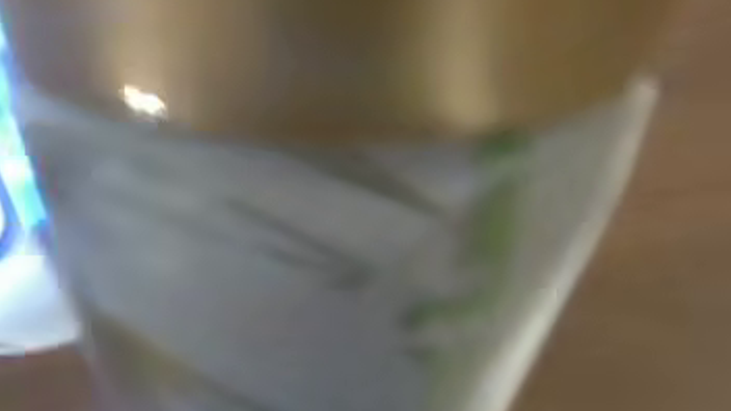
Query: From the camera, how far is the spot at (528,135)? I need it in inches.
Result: ~8.1 in
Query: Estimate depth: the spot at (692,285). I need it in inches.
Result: ~7.0 in
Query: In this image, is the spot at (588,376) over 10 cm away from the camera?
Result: yes
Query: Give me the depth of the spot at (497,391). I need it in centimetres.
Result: ~19.5 cm
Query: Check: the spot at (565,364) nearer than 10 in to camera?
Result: yes
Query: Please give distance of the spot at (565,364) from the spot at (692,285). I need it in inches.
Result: ~1.5 in
